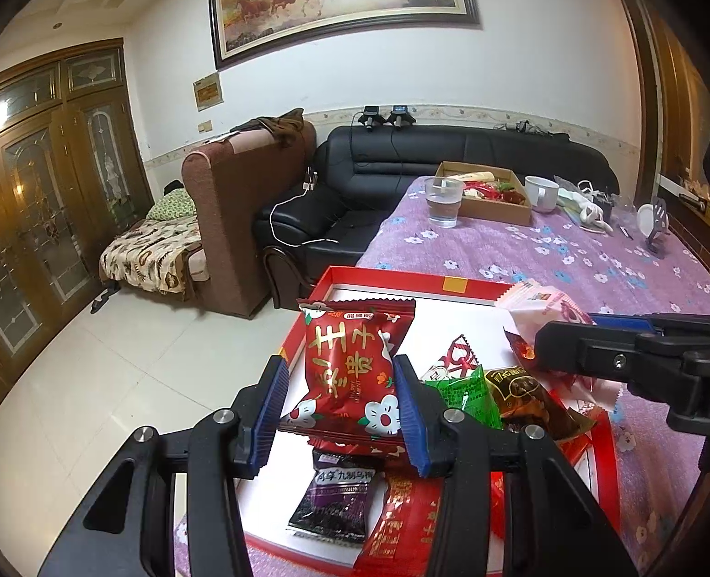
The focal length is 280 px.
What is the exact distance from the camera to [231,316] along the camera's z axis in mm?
1484

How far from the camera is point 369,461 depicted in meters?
0.139

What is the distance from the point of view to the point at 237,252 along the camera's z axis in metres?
1.243

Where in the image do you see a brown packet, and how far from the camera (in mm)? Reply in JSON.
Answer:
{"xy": [526, 396], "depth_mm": 133}

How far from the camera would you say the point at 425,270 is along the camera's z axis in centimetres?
34.2

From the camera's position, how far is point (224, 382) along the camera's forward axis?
44.18 inches

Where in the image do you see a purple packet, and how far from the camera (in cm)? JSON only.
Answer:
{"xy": [334, 501], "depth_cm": 12.3}

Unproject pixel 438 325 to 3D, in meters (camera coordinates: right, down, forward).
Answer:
(0.079, 0.035, 0.258)

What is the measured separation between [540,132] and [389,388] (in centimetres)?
184.6

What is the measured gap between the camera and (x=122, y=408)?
0.953 metres

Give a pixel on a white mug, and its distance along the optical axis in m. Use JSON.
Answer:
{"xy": [542, 192], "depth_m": 0.464}

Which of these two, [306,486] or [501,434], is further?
[306,486]

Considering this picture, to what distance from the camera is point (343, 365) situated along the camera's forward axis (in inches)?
3.93

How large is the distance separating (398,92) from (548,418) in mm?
1833

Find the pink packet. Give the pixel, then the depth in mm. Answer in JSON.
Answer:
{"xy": [540, 304], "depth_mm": 94}

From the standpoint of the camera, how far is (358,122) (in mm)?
1534

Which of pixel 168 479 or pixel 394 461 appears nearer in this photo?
pixel 168 479

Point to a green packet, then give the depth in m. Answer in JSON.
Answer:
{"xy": [466, 391], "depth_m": 0.141}

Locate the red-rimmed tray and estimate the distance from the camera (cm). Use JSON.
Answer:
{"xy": [398, 277], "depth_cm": 29.1}

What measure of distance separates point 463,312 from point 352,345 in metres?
0.200

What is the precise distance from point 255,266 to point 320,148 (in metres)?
0.829

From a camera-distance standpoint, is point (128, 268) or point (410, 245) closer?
point (410, 245)

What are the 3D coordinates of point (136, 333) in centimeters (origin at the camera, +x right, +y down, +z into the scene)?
(-140.4, 29.5, 140.7)
